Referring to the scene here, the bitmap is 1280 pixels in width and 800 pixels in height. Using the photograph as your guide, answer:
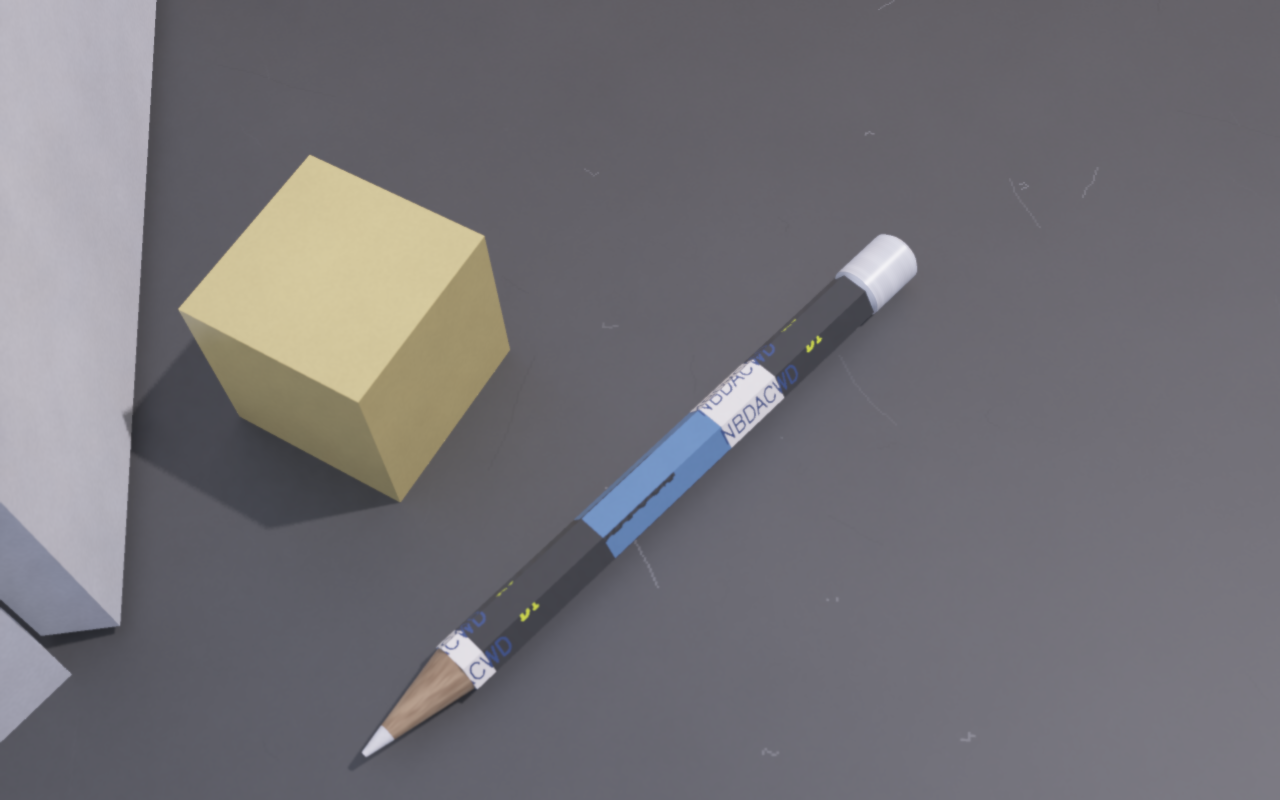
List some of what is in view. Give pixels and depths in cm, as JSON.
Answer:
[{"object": "pencil", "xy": [650, 486], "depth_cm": 26.5}]

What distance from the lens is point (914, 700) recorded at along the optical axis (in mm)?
254

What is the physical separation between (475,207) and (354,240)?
5.4 cm

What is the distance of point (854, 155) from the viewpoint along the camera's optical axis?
1.025 feet

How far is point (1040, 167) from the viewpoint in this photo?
0.309 m

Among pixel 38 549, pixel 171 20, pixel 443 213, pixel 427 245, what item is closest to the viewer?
pixel 38 549

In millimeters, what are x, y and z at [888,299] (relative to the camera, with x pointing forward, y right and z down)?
(289, 48, -20)

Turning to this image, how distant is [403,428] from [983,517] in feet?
0.348

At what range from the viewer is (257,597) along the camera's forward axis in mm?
268

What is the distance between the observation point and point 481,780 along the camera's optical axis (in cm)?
25.0

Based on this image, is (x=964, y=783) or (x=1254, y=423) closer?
(x=964, y=783)

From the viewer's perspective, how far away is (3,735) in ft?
0.842

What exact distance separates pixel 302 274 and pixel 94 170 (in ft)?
0.182

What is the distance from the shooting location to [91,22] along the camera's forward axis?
0.951 ft

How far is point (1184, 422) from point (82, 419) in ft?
0.657

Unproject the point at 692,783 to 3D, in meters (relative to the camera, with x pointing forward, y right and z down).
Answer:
(0.249, 0.009, 0.064)

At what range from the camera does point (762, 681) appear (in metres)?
0.257
